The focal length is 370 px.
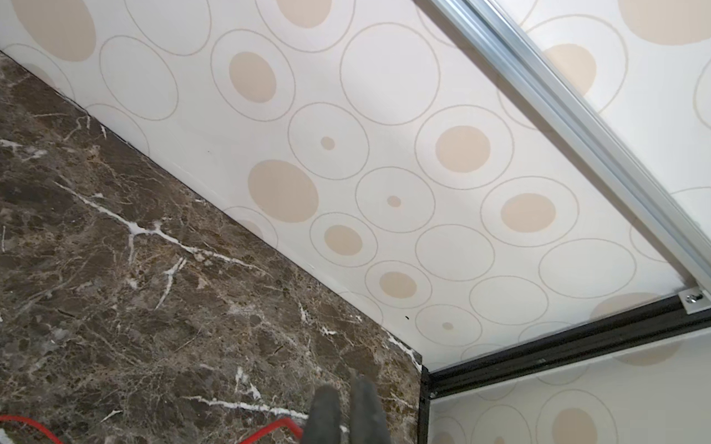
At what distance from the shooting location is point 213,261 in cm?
51.3

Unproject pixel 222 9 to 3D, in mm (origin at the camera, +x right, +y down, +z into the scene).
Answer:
(-139, -208, 368)

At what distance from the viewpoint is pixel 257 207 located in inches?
21.70

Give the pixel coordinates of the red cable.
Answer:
(18, 419)

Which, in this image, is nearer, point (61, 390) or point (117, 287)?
point (61, 390)

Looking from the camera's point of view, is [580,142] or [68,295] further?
[68,295]

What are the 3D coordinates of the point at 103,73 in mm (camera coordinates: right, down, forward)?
(-321, -178, 451)

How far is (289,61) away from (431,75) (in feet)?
0.50

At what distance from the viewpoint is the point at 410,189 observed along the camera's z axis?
467mm

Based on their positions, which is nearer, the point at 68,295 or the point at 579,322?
the point at 68,295

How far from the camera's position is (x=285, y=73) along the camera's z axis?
15.78 inches

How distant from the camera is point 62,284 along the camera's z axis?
1.291 feet

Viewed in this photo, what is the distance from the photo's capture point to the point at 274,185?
514mm

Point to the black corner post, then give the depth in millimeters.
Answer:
(421,435), 632 millimeters

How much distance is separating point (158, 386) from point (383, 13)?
43.1 cm

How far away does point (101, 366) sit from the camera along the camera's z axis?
388mm

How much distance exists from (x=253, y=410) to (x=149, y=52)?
42.1cm

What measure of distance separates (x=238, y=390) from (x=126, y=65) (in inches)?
15.61

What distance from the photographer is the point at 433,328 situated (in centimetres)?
64.0
